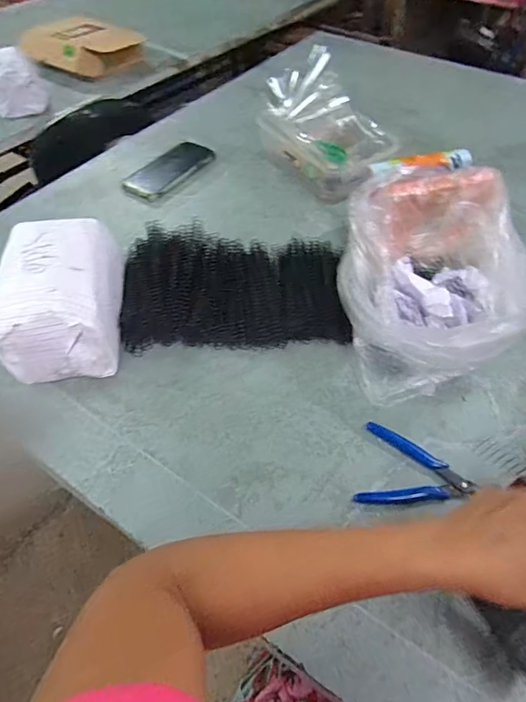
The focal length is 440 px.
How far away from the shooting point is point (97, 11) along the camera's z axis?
1.676 m

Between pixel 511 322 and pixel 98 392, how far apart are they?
0.465m

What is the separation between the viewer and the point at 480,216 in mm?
536

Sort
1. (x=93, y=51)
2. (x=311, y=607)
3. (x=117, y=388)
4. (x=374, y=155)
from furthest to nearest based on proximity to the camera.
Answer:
(x=93, y=51) → (x=374, y=155) → (x=117, y=388) → (x=311, y=607)

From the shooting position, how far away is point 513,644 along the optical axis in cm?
31.0

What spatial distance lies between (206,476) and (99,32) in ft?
4.883

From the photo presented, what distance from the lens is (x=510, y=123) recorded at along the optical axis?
0.957 meters

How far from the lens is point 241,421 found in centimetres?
49.2

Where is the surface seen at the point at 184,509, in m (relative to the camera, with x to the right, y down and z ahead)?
(-0.075, 0.157, 0.440)

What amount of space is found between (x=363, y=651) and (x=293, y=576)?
151 mm

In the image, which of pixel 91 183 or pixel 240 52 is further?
pixel 240 52

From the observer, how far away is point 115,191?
754 millimetres

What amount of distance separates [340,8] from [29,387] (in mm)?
2549

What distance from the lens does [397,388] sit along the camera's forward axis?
48.1 cm

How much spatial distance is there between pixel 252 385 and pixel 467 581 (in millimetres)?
303

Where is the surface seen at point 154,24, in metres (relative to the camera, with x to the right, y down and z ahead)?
(-0.397, -1.213, 1.657)

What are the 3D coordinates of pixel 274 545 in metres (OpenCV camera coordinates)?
(0.009, 0.126, 0.285)

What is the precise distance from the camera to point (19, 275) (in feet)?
1.632

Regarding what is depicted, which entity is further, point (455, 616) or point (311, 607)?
point (455, 616)

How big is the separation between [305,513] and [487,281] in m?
0.336

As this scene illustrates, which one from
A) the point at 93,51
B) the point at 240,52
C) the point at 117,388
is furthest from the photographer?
the point at 240,52

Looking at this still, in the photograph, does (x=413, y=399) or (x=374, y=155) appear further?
(x=374, y=155)

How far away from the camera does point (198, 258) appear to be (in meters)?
0.576
